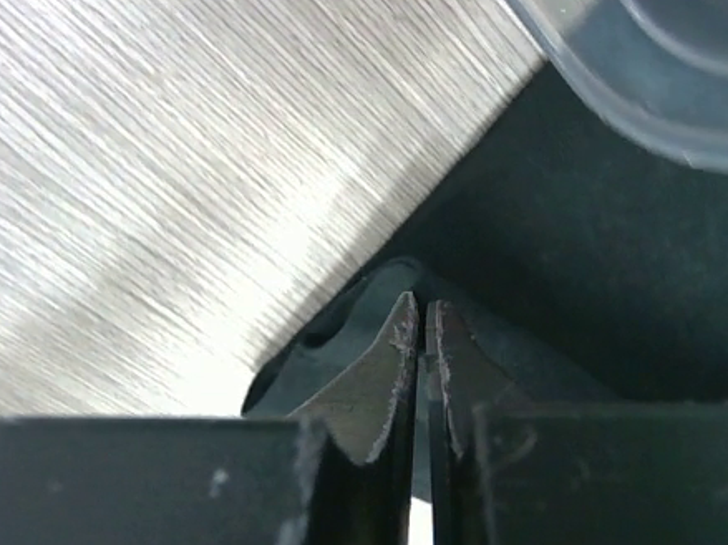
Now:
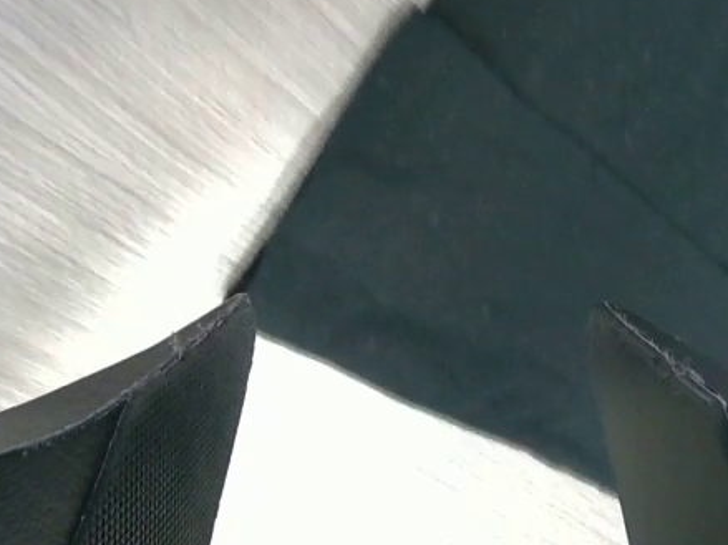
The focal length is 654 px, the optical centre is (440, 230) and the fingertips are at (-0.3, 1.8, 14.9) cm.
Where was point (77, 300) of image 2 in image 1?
[105, 355]
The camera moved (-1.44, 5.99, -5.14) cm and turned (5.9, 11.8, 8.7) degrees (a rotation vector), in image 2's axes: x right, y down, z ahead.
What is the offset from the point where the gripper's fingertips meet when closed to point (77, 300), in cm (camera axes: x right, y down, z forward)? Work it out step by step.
In image 1: (105, 355)
Lens distortion: small
Corrected for the turn = (105, 355) rotated by (-5.9, -11.8, -8.7) degrees = (-69, 520)
Disparity in y = 520 - 300 = 220 px
Pixels from centre = 520 - 230 = 290 px
Depth = (focal length · move down - pixels from centre · move ahead) / disparity = (654 · 5.99 - 290 · (-5.14)) / 220 = (3917.46 - (-1490.6)) / 220 = 5408.06 / 220 = 24.6 cm
Right of the camera ≈ -13.9 cm
Down from the camera ≈ 2.7 cm
Offset = (right, down, depth) - fingertips = (-13.9, 2.7, 24.6) - (-0.3, 1.8, 14.9) = (-13.6, 0.9, 9.7) cm
Would closing now pinch that exact spot? no
